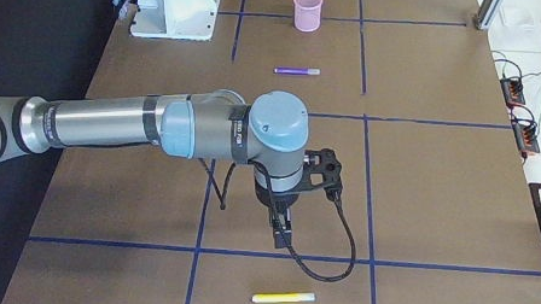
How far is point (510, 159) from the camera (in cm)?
116.1
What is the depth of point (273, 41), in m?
1.404
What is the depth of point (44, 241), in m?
1.032
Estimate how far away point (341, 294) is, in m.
0.966
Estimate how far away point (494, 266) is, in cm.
100.3
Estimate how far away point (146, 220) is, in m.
1.065
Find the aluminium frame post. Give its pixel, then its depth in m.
(483, 19), 1.411 m
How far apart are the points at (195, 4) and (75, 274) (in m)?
0.873
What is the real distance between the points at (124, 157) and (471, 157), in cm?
90.5
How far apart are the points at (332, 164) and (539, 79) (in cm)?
109.3
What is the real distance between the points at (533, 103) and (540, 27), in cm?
37.8
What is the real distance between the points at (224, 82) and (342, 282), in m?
0.652
